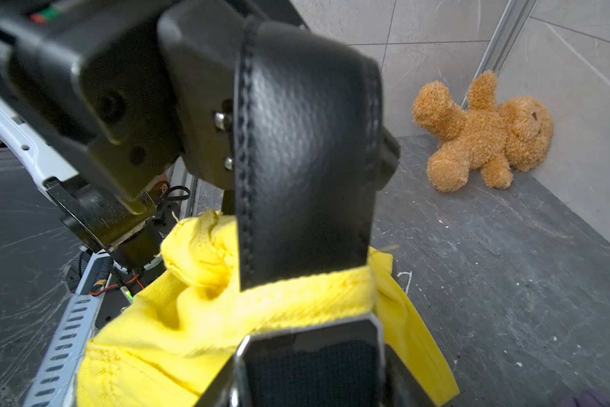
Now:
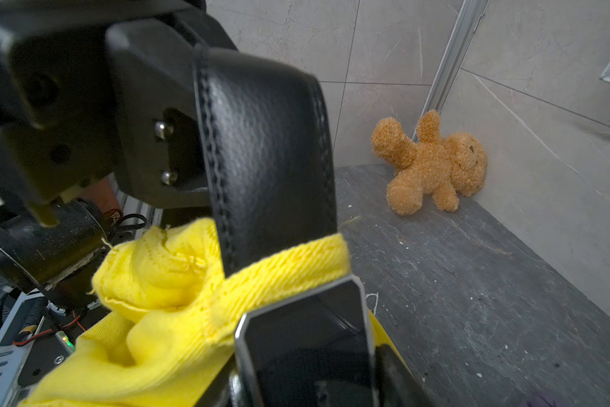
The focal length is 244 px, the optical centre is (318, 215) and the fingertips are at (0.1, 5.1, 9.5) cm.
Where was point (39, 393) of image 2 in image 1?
[102, 336]
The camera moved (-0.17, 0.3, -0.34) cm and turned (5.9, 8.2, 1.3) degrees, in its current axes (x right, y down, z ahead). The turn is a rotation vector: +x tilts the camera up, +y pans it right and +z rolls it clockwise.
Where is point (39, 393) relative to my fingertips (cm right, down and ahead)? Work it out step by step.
Same point in image 1: (102, 336)
Lens distortion: small, but non-square pixels can throw off triangulation
Estimated depth ≈ 10.2 cm
Right of the camera ≈ -11.7 cm
Down from the camera ≈ 7.0 cm
Offset = (right, down, depth) - fingertips = (-11.7, 7.0, 10.2) - (0.1, 5.1, 9.5) = (-11.8, 1.9, 0.7) cm
Between the fingers? no
